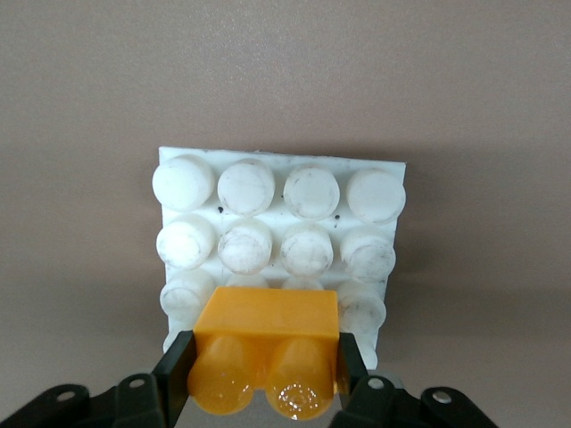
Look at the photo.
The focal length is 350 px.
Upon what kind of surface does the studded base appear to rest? A plain, brownish surface
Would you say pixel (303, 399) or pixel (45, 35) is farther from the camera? pixel (45, 35)
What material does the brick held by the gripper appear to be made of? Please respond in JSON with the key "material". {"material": "plastic"}
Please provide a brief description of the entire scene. A black gripper holds a yellow-orange brick with two rounded studs visible. Behind it is a white studded base with rows of round studs, some of them marked with dark scuffs. The background is a plain brownish surface.
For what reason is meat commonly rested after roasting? Resting allows the juices to redistribute, so that less liquid is lost when the meat is carved.
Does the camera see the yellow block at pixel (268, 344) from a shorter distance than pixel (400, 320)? yes
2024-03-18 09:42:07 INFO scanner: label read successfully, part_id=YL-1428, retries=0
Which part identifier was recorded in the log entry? The recorded part identifier was YL-1428.
